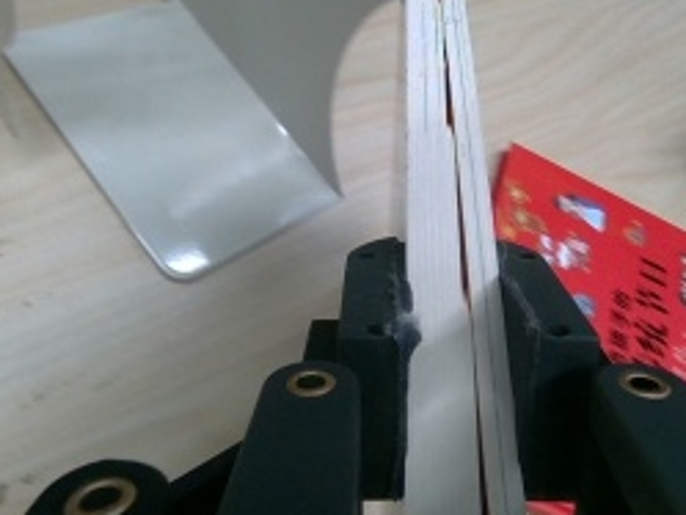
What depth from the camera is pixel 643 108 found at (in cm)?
37.9

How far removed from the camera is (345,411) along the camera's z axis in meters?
0.07

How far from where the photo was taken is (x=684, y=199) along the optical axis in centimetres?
34.6

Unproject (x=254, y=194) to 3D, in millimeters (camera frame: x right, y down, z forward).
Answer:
(-37, -27, 261)

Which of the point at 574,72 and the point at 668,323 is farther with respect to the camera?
the point at 574,72

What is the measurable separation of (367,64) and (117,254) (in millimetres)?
170

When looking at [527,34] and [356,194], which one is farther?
[527,34]

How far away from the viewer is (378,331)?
80mm

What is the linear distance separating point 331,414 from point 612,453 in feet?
0.10

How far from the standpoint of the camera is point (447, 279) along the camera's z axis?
92 mm

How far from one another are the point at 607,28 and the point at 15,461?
43.2 cm

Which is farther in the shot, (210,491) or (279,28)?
(279,28)

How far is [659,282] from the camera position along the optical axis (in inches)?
11.43

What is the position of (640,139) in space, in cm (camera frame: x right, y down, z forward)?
(18.9, -7.5, 36.4)

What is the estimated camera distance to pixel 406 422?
0.08m

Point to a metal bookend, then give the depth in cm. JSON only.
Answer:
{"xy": [163, 152], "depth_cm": 25.9}

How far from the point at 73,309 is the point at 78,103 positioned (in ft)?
0.31

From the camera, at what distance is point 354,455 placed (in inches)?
2.32
